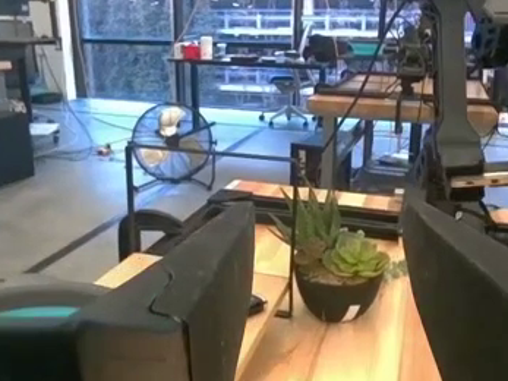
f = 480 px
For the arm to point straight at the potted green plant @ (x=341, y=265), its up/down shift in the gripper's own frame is 244 mm down.
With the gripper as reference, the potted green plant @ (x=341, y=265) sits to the right.
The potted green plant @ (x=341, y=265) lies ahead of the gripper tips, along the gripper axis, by 333 mm.
